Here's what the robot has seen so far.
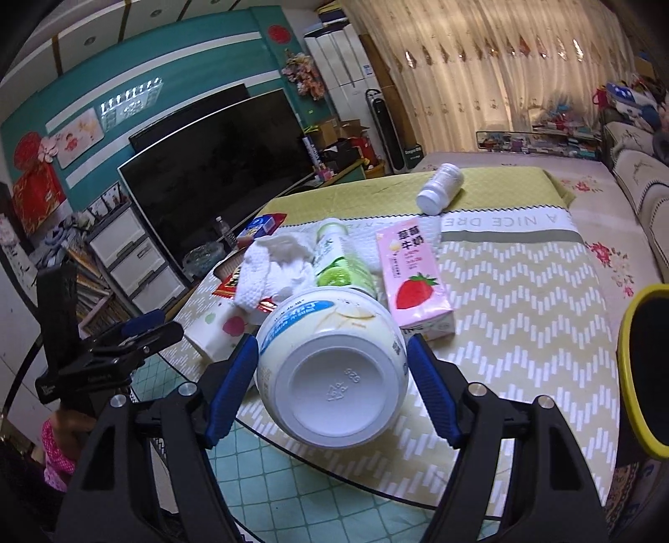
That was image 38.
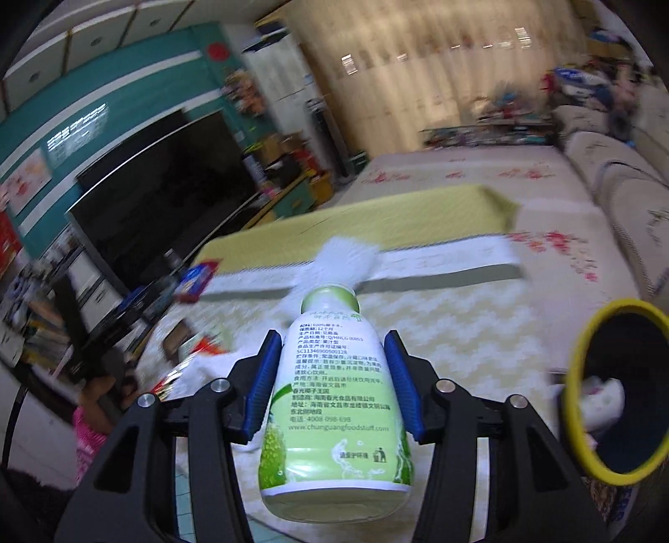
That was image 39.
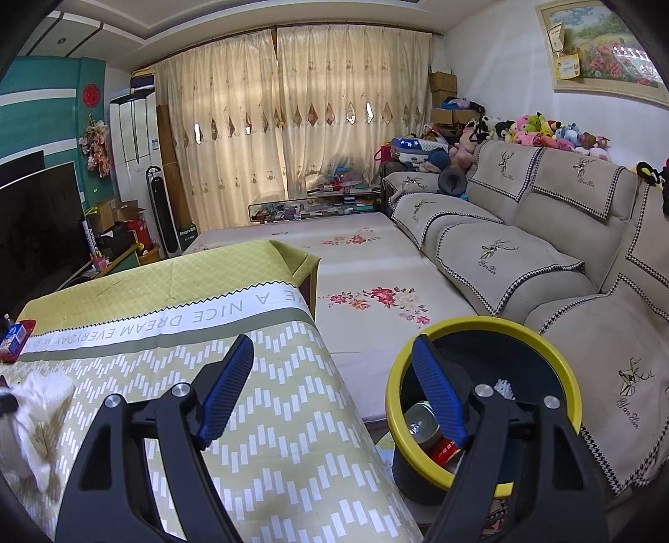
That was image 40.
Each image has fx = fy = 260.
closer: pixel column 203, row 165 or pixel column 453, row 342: pixel column 453, row 342
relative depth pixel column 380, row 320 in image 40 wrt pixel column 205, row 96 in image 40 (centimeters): -93.7
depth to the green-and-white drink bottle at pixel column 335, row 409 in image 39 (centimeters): 6.9
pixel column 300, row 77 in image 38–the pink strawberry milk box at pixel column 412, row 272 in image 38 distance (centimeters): 257.5
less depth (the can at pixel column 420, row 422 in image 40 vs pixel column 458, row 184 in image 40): can at pixel column 420, row 422 in image 40
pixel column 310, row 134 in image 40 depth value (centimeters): 240.8
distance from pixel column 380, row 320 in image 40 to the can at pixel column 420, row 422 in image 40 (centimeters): 79.0
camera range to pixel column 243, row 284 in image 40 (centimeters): 31.1
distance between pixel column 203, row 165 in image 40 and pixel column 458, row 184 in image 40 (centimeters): 248.1
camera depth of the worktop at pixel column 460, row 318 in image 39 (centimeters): 23.0
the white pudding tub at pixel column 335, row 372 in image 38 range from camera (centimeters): 9.1
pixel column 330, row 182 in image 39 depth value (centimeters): 240.3
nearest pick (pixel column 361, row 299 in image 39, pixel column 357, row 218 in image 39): pixel column 361, row 299 in image 39
